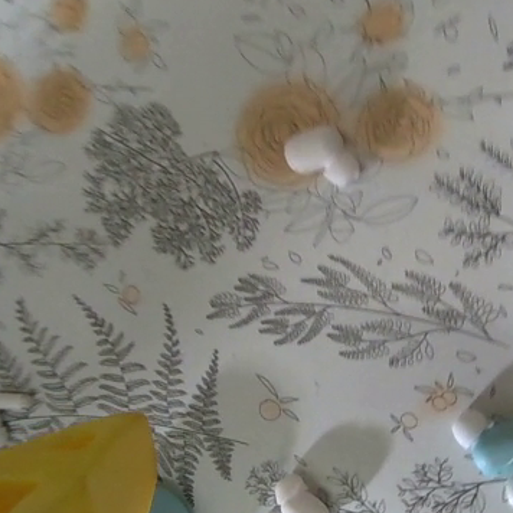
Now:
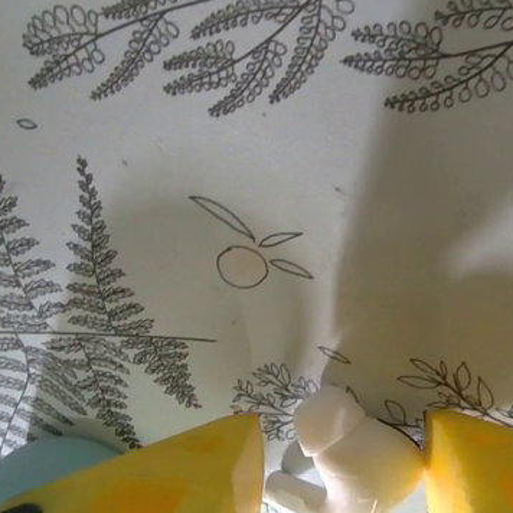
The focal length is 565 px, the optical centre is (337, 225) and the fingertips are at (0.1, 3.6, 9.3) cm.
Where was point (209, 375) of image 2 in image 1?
[240, 462]
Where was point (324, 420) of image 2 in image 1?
[290, 485]
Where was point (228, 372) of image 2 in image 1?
[249, 462]
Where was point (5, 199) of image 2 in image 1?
[176, 360]
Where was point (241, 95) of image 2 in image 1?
[287, 339]
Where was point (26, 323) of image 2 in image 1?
[161, 420]
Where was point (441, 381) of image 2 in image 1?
[345, 482]
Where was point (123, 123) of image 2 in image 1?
[237, 339]
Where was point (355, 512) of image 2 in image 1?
out of view
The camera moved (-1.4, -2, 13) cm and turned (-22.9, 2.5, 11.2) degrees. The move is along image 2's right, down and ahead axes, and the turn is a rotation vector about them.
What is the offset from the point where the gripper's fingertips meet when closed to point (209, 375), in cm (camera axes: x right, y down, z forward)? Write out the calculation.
Match in image 1: (240, 462)
Lens distortion: small
Corrected for the turn = (240, 462) rotated by (22.9, -2.5, -11.2) degrees = (247, 241)
Disparity in y = 241 - 375 = -134 px
Pixels from centre = 241 - 225 = 16 px
Depth = (focal length * move down - pixels from centre * move ahead) / disparity = (565 * (-2) - 16 * 13) / (-134) = (-1130 - 208) / (-134) = -1338 / (-134) = 10.0 cm
Right of the camera = (x - centre x) * depth / focal length = (209 - 337) * 10.0 / 565 = -2.3 cm
Down from the camera = (y - centre y) * depth / focal length = (375 - 225) * 10.0 / 565 = 2.7 cm
Offset = (right, down, depth) - fingertips = (-2.3, 2.7, 10.0) - (0.1, 3.6, 9.3) = (-2.4, -0.9, 0.7) cm
If I closed now, would that point be between the fingertips? maybe
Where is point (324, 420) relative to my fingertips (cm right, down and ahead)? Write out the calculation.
Match in image 1: (290, 485)
Lens distortion: small
Corrected for the turn = (290, 485) rotated by (22.9, -2.5, -11.2) degrees = (296, 250)
Disparity in y = 250 - 420 = -170 px
Pixels from centre = 250 - 225 = 25 px
Depth = (focal length * move down - pixels from centre * move ahead) / disparity = (565 * (-2) - 25 * 13) / (-170) = (-1130 - 325) / (-170) = -1455 / (-170) = 8.6 cm
Right of the camera = (x - centre x) * depth / focal length = (324 - 337) * 8.6 / 565 = -0.2 cm
Down from the camera = (y - centre y) * depth / focal length = (420 - 225) * 8.6 / 565 = 3.0 cm
Offset = (right, down, depth) - fingertips = (-0.2, 3.0, 8.6) - (0.1, 3.6, 9.3) = (-0.3, -0.6, -0.7) cm
If I closed now, would that point be between the fingertips? yes
